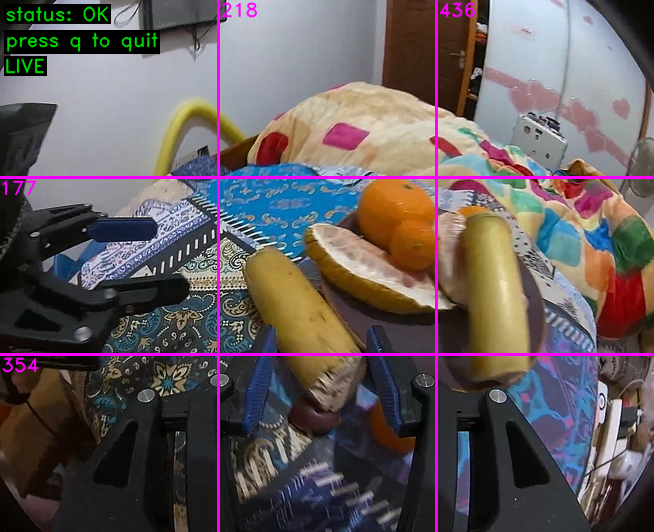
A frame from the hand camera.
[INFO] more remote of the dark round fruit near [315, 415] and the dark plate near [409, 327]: The dark plate.
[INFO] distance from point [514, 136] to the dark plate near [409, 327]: 1.669 metres.
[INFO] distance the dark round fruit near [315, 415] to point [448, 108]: 2.659 metres.
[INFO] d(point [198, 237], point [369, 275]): 0.175 metres.
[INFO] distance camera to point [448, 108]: 1.812 metres.
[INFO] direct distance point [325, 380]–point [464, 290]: 0.115 metres.
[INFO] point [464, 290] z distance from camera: 0.156 metres.
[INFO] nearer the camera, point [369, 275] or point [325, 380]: Point [325, 380].
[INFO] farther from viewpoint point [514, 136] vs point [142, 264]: Point [514, 136].
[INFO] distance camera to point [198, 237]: 0.232 metres.
